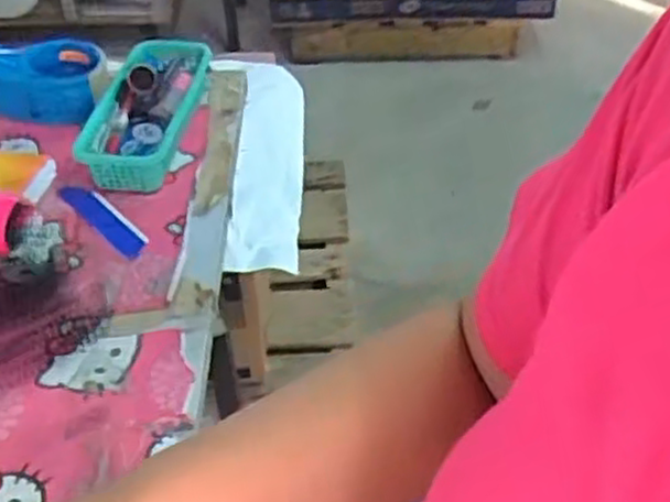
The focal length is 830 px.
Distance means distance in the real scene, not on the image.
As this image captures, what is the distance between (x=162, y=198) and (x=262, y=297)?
2.384 feet

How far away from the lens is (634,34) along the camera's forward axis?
8.150 feet

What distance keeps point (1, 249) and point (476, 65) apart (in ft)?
5.798

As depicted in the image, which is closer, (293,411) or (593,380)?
(593,380)

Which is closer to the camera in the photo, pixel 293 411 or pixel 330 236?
pixel 293 411

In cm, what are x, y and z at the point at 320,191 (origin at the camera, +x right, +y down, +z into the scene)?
(-3.2, -12.9, 179.0)

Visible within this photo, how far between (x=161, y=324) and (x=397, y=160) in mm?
1364

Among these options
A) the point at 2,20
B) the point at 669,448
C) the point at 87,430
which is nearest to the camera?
the point at 669,448

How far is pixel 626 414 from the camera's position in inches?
9.56

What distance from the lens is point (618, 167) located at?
0.285 metres

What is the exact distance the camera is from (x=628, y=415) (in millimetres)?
242

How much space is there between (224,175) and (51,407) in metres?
0.307

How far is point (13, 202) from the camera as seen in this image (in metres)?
0.749

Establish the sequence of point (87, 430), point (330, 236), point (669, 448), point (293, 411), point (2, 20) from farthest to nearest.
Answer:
point (2, 20), point (330, 236), point (87, 430), point (293, 411), point (669, 448)

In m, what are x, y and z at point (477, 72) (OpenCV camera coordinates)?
(0.394, -0.495, 2.283)

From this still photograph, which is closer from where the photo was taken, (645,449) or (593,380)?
(645,449)

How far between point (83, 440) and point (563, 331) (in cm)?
44.0

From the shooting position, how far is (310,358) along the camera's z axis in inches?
58.20

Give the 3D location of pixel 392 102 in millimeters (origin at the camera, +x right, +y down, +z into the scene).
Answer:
(151, -385, 2157)

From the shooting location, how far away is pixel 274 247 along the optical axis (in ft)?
4.141

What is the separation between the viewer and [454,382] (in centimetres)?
43.1

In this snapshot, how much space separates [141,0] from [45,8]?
0.254 metres

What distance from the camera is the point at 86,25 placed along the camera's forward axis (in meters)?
2.303
